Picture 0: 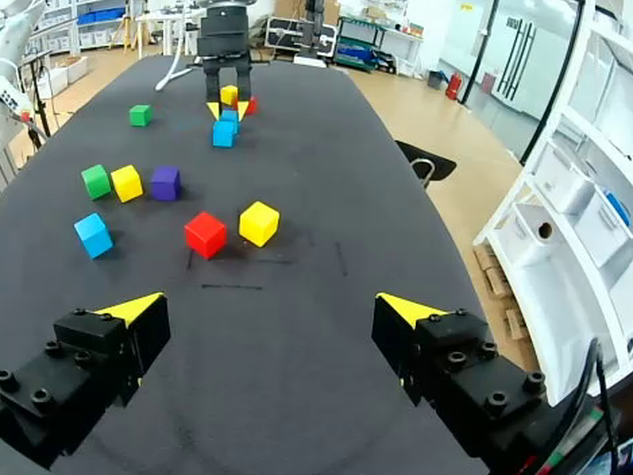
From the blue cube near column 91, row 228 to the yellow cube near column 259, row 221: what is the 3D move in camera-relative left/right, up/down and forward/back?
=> 17.2 cm to the right, 0.7 cm up, 4.7 cm forward
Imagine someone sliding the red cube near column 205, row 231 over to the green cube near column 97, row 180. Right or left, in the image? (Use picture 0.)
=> Left
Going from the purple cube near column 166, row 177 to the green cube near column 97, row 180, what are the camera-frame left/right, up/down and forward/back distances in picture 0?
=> 9.3 cm to the left, 0.2 cm down, 1.7 cm back
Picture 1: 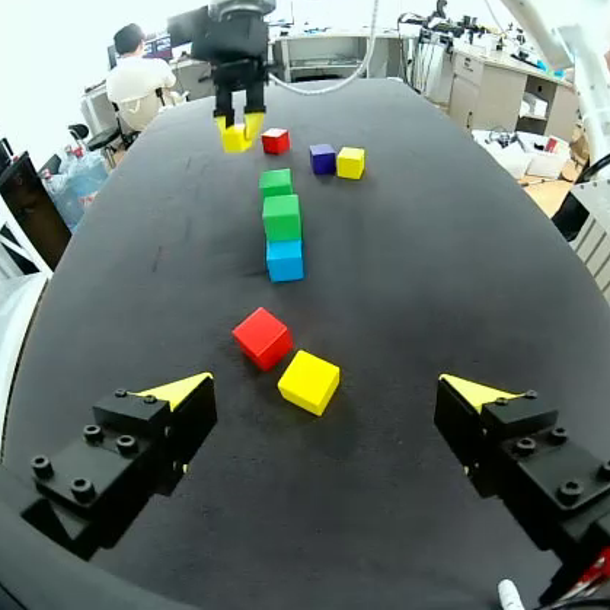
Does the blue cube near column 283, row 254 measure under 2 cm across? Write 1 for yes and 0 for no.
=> 0
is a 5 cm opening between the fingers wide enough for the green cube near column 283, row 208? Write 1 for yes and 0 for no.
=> 1
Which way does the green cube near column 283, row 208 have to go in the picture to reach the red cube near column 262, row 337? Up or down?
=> Down
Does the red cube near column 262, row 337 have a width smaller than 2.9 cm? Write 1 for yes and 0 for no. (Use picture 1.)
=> 0
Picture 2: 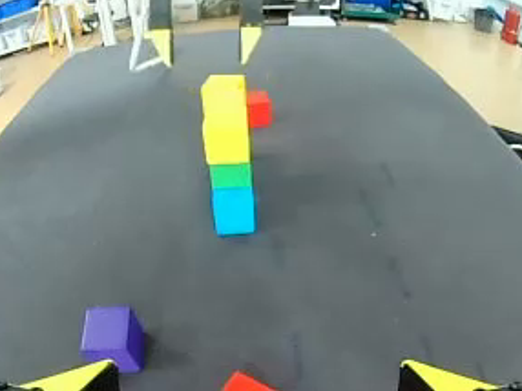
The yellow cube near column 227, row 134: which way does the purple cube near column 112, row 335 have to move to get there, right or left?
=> Right
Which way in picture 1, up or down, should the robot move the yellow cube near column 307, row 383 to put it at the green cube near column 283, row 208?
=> Up
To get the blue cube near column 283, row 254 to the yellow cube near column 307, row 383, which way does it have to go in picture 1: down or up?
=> Down
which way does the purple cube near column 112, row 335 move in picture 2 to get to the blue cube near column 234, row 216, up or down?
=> Up
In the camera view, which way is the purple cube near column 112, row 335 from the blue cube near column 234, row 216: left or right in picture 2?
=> Left
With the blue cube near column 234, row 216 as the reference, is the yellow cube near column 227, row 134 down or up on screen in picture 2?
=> Up
